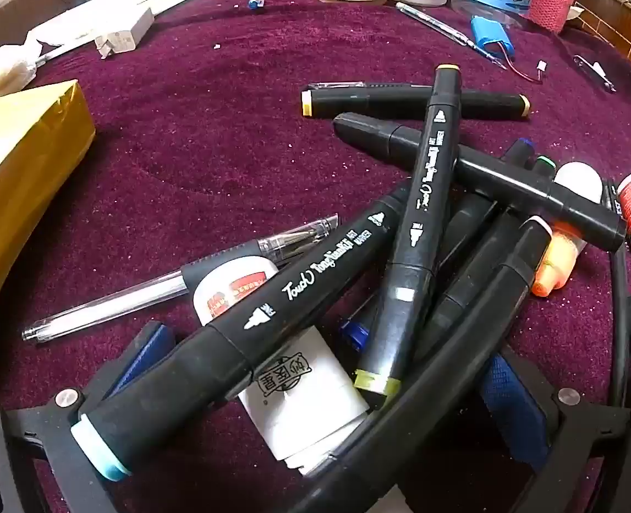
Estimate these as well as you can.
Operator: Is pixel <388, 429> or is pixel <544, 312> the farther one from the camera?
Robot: pixel <544, 312>
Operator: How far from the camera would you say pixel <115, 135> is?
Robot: Roughly 17.6 cm.
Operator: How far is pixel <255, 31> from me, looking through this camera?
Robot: 25.1 cm.
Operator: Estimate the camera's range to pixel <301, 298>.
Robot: About 8.5 cm from the camera.
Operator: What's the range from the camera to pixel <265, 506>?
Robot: Estimated at 8.5 cm.
